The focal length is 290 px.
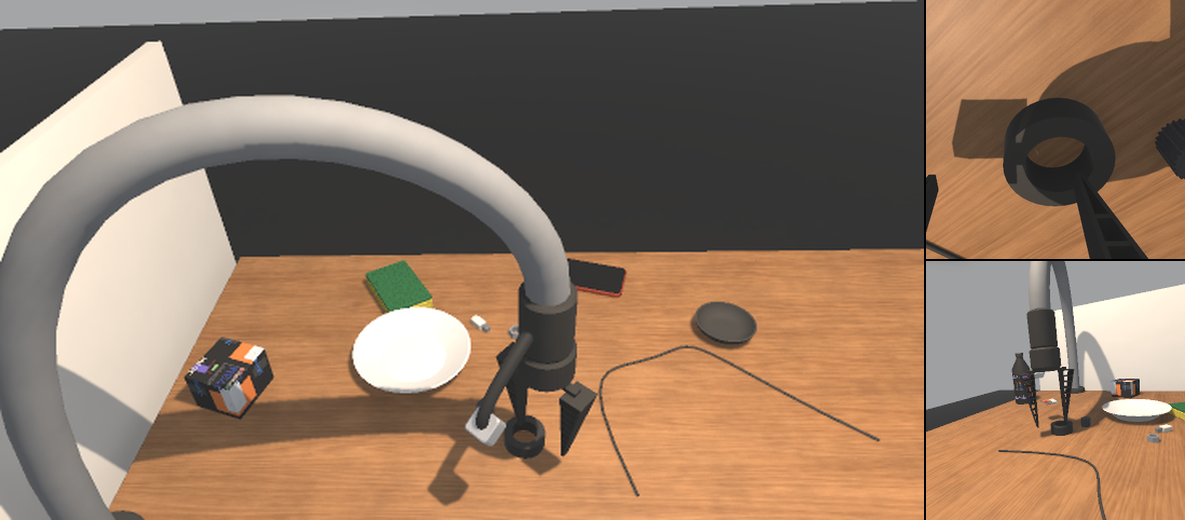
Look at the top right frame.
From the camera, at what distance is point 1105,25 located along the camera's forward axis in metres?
0.121

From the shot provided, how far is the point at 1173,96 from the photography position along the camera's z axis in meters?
0.143

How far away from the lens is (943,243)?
180mm

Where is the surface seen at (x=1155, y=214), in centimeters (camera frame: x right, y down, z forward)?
(6.1, 5.3, 18.5)

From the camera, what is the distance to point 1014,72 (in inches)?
4.98

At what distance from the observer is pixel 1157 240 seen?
199mm

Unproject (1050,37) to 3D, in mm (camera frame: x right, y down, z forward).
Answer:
(-3, -39, 121)

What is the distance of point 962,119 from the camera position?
0.135 m

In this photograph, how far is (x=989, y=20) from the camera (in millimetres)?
114

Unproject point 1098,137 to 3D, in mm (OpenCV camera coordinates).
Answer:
(18, 4, 127)

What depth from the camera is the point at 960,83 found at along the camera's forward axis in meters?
0.126

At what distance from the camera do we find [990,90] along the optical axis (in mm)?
129
